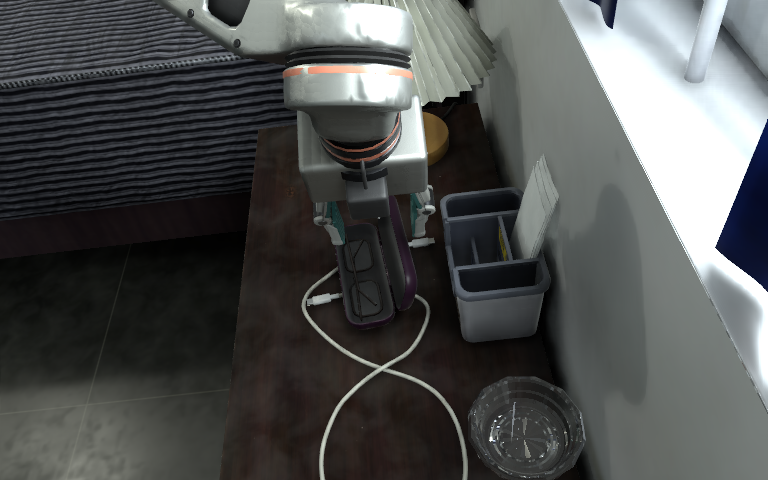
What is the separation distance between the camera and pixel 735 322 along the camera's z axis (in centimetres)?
30.0

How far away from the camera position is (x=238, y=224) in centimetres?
128.0

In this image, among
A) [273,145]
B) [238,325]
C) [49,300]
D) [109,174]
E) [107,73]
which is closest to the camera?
[238,325]

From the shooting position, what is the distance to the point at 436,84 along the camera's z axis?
714 mm

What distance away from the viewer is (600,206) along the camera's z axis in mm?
465

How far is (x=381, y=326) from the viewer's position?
0.704m

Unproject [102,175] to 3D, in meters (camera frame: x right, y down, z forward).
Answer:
(-0.489, -0.112, 1.147)

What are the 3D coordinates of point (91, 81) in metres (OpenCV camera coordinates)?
(-0.451, -0.244, 1.017)

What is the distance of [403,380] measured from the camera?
0.656 m

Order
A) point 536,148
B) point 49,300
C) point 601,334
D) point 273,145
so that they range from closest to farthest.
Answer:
point 601,334, point 536,148, point 273,145, point 49,300

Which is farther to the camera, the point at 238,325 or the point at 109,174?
the point at 109,174

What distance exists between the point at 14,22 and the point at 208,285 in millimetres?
591

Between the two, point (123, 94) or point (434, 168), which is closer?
point (434, 168)

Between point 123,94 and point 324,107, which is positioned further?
point 123,94

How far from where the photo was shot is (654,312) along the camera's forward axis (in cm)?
38.4

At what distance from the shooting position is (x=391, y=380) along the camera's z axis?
65.8cm

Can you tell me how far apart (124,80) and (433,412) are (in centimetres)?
72.1

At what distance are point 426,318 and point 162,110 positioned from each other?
2.006 ft

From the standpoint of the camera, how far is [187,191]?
1.190 m

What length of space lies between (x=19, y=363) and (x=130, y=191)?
0.426 m

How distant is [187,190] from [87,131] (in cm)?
19.2

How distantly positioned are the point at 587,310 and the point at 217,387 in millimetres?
842

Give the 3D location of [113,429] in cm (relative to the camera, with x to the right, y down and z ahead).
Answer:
(-47.6, 33.4, 116.2)
